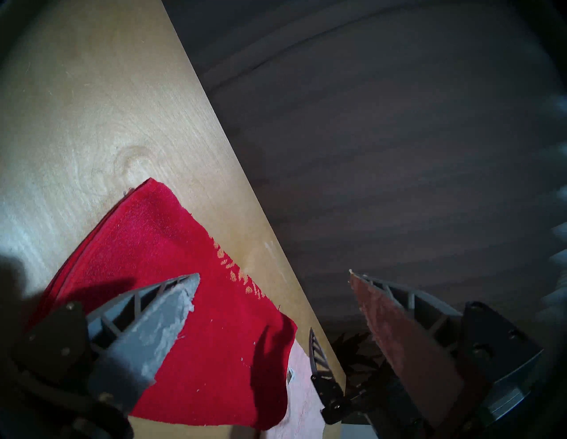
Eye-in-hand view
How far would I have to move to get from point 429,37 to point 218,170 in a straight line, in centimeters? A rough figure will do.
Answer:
82
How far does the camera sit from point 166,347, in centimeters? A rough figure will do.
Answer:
8
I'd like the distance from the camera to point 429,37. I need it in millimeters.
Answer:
556
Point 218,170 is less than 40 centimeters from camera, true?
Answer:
yes
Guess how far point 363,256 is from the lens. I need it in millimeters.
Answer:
1059
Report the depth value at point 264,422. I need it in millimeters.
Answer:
252
